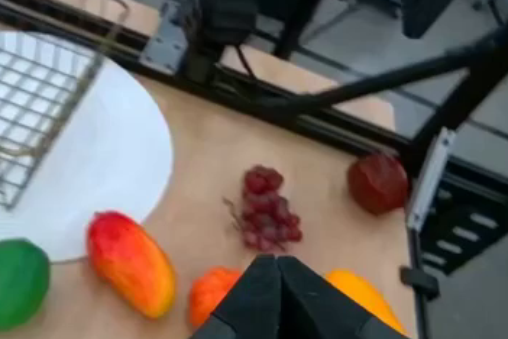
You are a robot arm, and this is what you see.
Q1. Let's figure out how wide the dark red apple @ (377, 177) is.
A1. 7.7 centimeters

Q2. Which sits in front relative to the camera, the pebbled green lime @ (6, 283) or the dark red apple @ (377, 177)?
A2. the pebbled green lime

